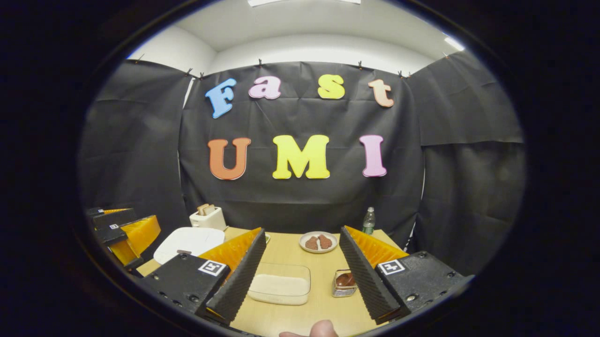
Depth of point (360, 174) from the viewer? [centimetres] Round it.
96 centimetres

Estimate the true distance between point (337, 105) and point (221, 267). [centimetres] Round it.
116 centimetres

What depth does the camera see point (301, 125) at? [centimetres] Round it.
99 centimetres

